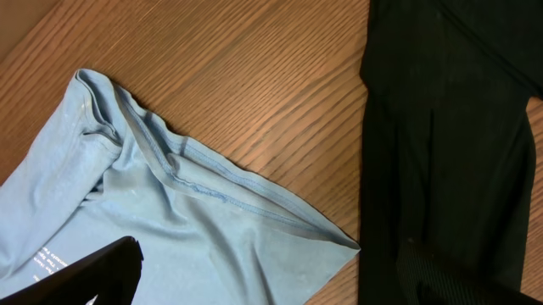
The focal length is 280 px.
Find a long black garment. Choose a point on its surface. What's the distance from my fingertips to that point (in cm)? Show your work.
Where the fingertips would meet: at (268, 252), depth ≈ 9.5 cm
Long black garment: at (451, 72), depth ≈ 24.6 cm
Forward = object depth - fingertip depth = 24.6 - 9.5 = 15.1 cm
Right of the fingertips ≈ 16.5 cm
Down from the fingertips ≈ -10.6 cm
Distance = sqrt(forward^2 + right^2 + down^2) = sqrt(15.1^2 + 16.5^2 + (-10.6)^2) = 24.8 cm
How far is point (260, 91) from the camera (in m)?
0.276
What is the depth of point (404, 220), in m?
0.254
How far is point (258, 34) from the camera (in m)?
0.275
